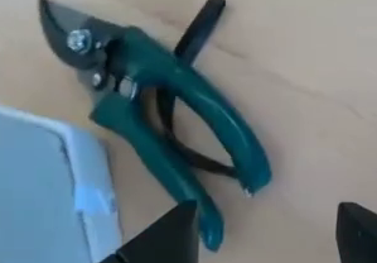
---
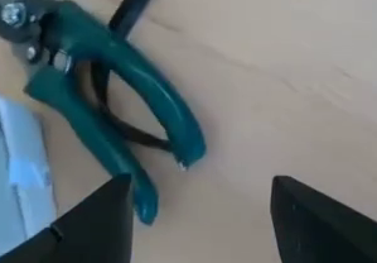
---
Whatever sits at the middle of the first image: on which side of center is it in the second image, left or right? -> left
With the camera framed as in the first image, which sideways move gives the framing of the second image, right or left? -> right
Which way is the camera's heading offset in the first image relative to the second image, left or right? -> left
